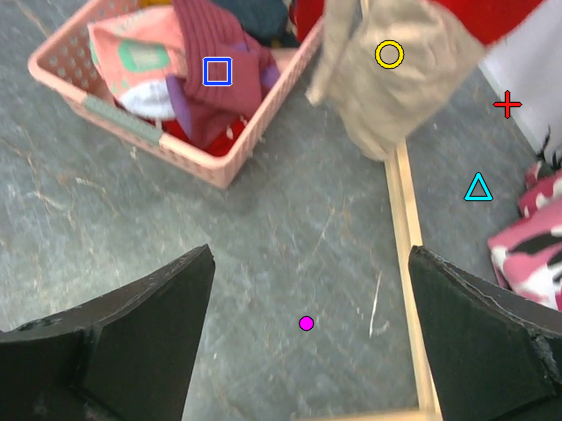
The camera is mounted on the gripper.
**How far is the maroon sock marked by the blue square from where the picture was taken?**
roughly 15.3 inches

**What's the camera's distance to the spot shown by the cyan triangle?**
roughly 18.3 inches

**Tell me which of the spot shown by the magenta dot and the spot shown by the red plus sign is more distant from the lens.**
the spot shown by the red plus sign

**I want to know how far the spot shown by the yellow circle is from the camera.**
roughly 10.4 inches

